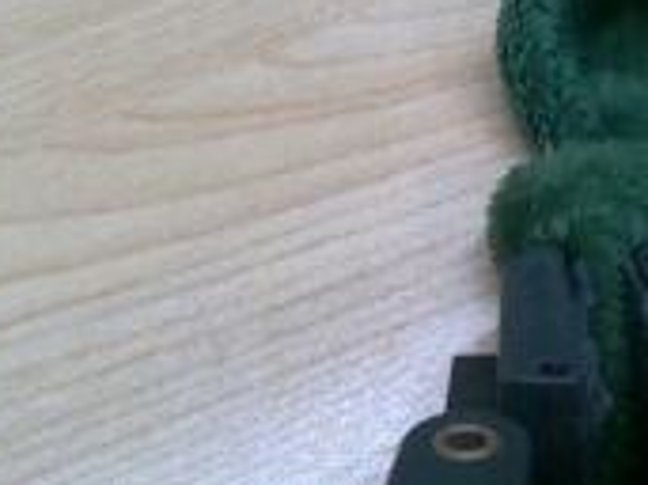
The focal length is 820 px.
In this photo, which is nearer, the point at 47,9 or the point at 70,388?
the point at 70,388

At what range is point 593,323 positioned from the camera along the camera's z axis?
0.261ft

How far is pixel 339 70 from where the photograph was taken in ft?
0.421

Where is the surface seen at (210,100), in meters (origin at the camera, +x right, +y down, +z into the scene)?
(-0.016, -0.021, 0.127)

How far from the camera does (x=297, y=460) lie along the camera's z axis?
0.105 m

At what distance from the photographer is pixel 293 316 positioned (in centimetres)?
11.3

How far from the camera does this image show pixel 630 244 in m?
0.083

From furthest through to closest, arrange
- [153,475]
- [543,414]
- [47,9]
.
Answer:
[47,9], [153,475], [543,414]

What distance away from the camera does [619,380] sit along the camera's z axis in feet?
0.255

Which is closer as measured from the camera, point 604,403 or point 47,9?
point 604,403

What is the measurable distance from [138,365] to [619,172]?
65 mm

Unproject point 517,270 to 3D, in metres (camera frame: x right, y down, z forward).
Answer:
(0.020, 0.003, 0.083)

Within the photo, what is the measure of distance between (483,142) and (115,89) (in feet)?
0.177

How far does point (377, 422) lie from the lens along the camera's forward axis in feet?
0.349

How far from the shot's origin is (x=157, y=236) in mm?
119

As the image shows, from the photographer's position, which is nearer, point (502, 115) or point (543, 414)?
point (543, 414)

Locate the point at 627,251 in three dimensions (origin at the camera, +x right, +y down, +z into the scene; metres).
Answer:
(0.032, 0.001, 0.082)

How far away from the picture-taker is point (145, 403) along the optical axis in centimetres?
11.0

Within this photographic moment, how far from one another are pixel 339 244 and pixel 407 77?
3.0cm

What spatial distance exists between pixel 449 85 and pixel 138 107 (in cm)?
4.5

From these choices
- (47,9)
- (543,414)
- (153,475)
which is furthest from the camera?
(47,9)
